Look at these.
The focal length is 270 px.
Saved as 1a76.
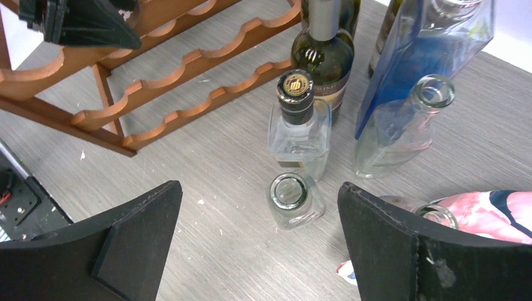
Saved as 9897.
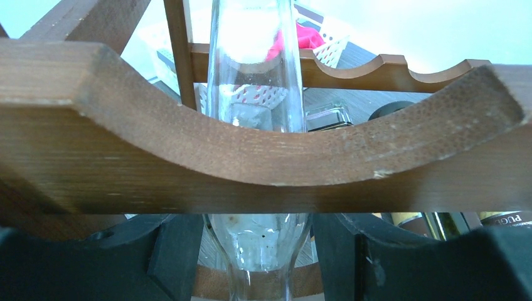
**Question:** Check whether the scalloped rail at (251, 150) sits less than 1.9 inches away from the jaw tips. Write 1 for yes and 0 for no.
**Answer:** 0

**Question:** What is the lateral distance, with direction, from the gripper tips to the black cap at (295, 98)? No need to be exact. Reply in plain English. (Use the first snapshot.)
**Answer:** The lateral offset of the black cap at (295, 98) from the gripper fingertips is 1 inch right.

